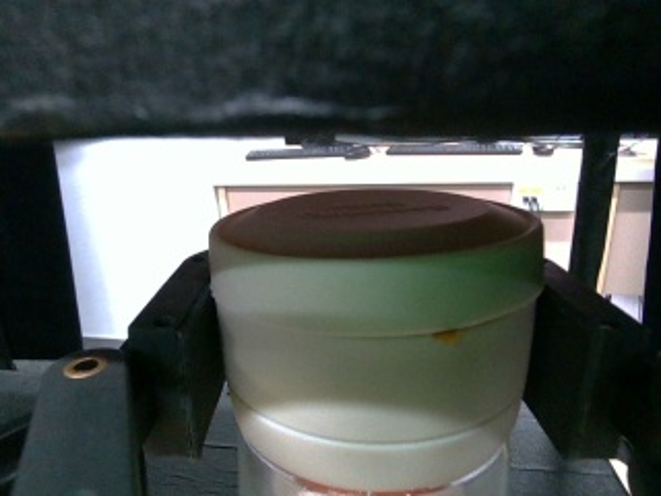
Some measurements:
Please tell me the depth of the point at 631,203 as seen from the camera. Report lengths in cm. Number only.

126

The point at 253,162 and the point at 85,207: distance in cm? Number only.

63

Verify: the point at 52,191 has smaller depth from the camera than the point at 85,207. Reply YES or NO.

YES

